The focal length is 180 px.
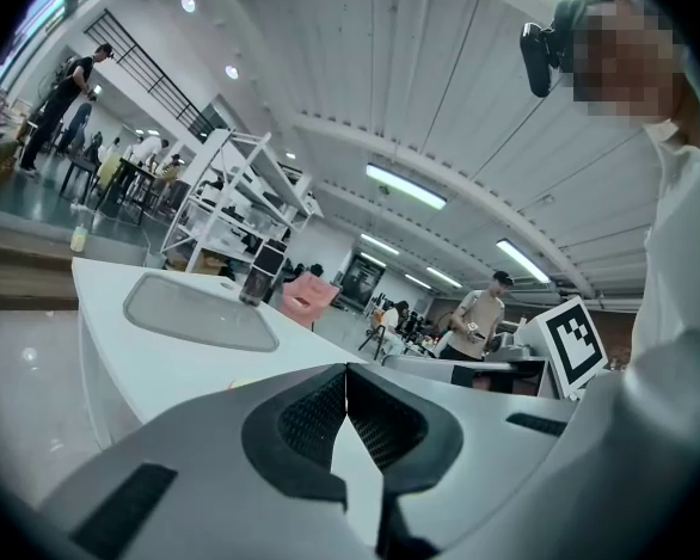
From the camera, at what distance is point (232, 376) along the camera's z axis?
26.3 cm

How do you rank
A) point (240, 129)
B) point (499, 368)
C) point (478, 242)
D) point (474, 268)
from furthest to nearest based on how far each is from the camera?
1. point (240, 129)
2. point (474, 268)
3. point (478, 242)
4. point (499, 368)

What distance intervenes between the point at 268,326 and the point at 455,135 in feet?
7.666

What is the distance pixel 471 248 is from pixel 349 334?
3199 millimetres

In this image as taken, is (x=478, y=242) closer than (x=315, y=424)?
No

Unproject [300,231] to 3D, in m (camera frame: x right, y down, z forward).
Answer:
(-0.943, -0.932, 3.298)

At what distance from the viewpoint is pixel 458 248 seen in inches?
145.93

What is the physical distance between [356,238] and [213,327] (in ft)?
15.499

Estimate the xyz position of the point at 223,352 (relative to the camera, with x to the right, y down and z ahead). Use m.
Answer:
(-0.251, 0.149, 0.306)

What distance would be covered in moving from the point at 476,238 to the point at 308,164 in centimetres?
354.4

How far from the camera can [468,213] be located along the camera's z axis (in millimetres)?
2478

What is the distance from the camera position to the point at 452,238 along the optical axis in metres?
3.492

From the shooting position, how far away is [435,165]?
1.896 meters

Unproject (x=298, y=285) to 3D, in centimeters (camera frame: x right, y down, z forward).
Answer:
(-76.3, 9.1, 260.1)

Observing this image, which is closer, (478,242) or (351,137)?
(351,137)

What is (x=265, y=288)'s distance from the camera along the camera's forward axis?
0.618 meters

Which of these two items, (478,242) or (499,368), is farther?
(478,242)

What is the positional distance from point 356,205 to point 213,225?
3125 mm

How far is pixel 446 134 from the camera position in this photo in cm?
148.2

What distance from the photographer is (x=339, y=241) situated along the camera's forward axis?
4.900 metres

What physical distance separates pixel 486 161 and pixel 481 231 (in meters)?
1.485

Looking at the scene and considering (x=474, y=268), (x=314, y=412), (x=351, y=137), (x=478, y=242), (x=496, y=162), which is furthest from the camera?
(x=474, y=268)

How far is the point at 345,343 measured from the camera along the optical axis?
3.218 meters
